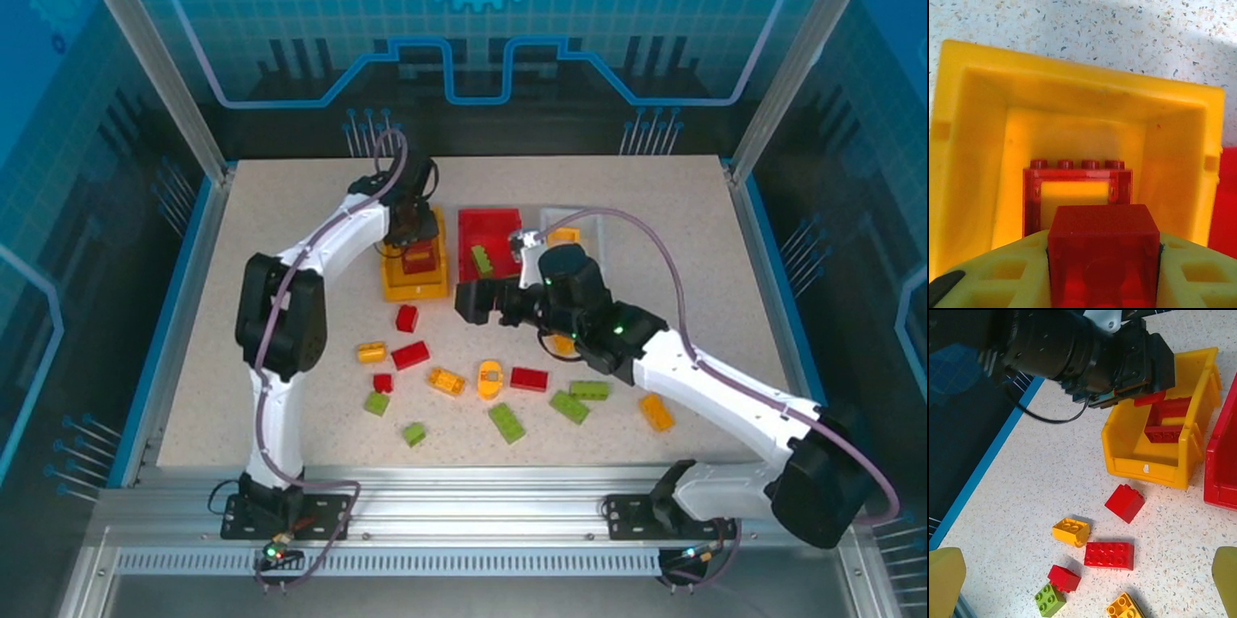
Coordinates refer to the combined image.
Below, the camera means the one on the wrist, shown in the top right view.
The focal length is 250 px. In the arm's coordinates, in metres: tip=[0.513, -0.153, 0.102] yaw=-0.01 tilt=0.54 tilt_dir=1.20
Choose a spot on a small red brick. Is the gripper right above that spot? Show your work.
Small red brick: at (1102, 253)
Where the gripper would land: (1104, 245)
Offset right in the image ≈ -0.005 m
Offset up in the image ≈ 0.005 m, after correcting for the viewing angle (in raw pixels, the point is below the landing spot)
Image right, in the arm's axes = (cos(yaw), sin(yaw)) = (cos(-0.01), sin(-0.01)) = (1.000, -0.010)
Image up, in the arm's axes = (-sin(yaw), cos(yaw)) = (0.010, 1.000)
Move = offset right × image right + offset up × image up = -0.005 × (1.000, -0.010) + 0.005 × (0.010, 1.000) = (-0.005, 0.005) m
Goal = tip + move = (0.513, -0.153) + (-0.005, 0.005) = (0.508, -0.148) m
Distance to move = √((-0.005)² + 0.005²) = 0.007 m
Lined up (within 0.02 m)? 0.007 < 0.02, so yes
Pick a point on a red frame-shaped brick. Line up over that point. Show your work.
Red frame-shaped brick: at (1077, 175)
Where the gripper would land: (1104, 245)
Offset right in the image ≈ -0.005 m
Offset up in the image ≈ 0.023 m
Image right, in the arm's axes = (cos(yaw), sin(yaw)) = (cos(-0.01), sin(-0.01)) = (1.000, -0.010)
Image up, in the arm's axes = (-sin(yaw), cos(yaw)) = (0.010, 1.000)
Move = offset right × image right + offset up × image up = -0.005 × (1.000, -0.010) + 0.023 × (0.010, 1.000) = (-0.005, 0.023) m
Goal = tip + move = (0.513, -0.153) + (-0.005, 0.023) = (0.508, -0.130) m
Distance to move = √((-0.005)² + 0.023²) = 0.024 m
Lined up to begin with (within 0.02 m)? 0.024 ≥ 0.02, so no
